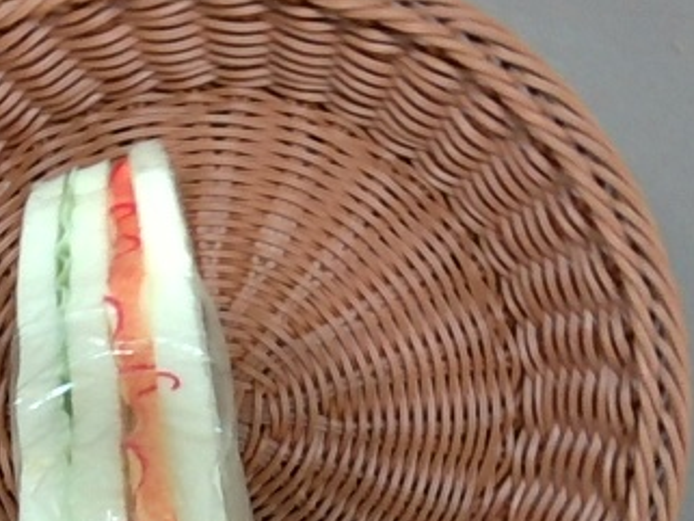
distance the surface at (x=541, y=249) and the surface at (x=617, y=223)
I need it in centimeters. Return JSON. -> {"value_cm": 3.0}
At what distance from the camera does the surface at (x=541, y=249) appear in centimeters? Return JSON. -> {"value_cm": 27.7}
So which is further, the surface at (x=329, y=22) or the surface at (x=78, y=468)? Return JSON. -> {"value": "surface at (x=329, y=22)"}
